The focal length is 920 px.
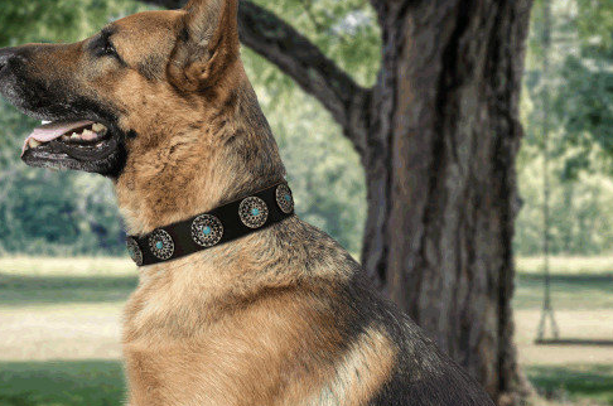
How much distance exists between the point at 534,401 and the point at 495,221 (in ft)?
6.20

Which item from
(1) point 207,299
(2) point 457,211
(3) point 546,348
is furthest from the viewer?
(3) point 546,348

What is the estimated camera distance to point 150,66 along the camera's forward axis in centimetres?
287

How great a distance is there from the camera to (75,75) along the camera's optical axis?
2.89 metres

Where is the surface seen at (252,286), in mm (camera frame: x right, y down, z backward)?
(-162, 252, -2775)

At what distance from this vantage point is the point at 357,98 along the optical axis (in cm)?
825

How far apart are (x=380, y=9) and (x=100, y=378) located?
7145mm

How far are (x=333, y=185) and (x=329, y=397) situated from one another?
1749 inches

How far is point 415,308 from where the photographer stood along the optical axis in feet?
24.8

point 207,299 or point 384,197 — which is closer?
point 207,299

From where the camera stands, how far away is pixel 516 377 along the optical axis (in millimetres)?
8315

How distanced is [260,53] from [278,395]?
614 centimetres

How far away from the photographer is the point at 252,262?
281 centimetres

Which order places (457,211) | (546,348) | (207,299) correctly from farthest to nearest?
(546,348) → (457,211) → (207,299)

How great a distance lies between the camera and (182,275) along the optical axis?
9.31 ft

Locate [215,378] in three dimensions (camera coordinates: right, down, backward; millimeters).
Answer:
(-267, 512, -2694)

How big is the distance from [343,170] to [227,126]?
1734 inches

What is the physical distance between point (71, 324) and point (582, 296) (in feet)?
49.1

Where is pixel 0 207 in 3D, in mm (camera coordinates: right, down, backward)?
(-15839, 234, -47068)

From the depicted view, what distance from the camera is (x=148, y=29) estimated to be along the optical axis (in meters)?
2.90

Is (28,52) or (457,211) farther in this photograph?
(457,211)

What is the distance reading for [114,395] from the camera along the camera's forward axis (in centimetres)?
1111

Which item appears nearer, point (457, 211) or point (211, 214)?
point (211, 214)
